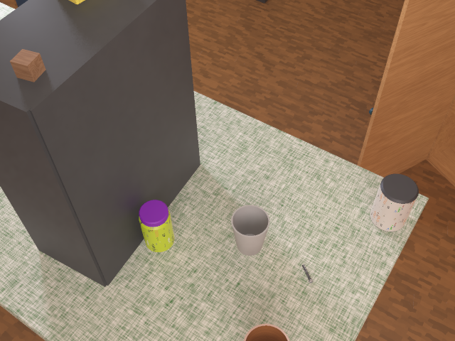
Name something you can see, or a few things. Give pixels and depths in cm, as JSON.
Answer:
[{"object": "can", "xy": [394, 202], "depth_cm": 97.8}, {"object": "jar", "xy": [156, 226], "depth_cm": 95.9}]

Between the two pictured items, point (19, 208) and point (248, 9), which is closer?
point (19, 208)

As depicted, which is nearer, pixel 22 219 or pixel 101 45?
pixel 101 45

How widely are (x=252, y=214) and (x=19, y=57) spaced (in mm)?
537

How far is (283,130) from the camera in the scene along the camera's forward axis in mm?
2282

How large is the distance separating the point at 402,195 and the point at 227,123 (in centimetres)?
47.4

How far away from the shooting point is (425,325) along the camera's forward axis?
1701mm

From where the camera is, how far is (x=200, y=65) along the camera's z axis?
101.58 inches

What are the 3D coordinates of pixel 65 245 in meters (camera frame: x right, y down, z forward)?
(-0.298, 0.138, 0.927)

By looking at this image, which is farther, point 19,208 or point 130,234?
point 130,234

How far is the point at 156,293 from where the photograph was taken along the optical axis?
97.8cm

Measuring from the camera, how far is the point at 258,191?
113.0cm

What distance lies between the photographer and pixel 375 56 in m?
2.602

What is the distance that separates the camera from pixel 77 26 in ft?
2.395

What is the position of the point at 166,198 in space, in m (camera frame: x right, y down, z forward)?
(-0.130, 0.060, 1.082)

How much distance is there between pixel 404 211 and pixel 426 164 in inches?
49.40

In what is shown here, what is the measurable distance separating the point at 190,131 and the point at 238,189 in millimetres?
177

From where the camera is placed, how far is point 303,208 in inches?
43.27
